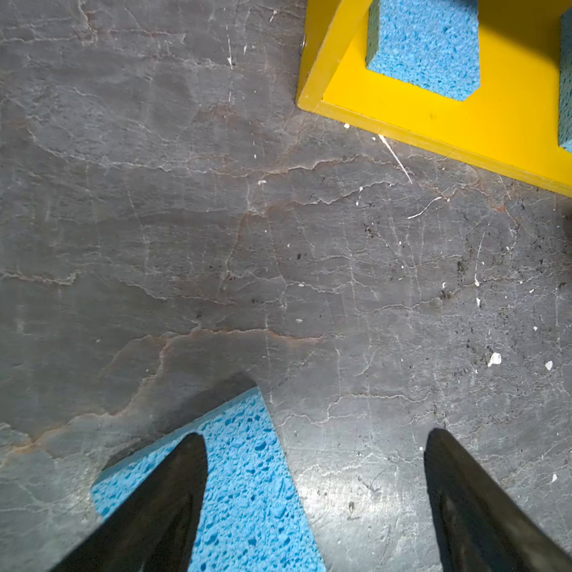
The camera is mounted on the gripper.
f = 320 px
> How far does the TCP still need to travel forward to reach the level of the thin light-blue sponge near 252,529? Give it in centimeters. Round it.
2 centimetres along the approach axis.
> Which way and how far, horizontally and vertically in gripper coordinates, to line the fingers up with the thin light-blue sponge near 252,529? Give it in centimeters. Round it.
The gripper should go 3 centimetres to the left and 8 centimetres down.
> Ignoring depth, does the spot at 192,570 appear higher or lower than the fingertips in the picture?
The spot at 192,570 is lower in the picture.
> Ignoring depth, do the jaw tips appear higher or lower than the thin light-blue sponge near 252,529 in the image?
The jaw tips are higher in the image.
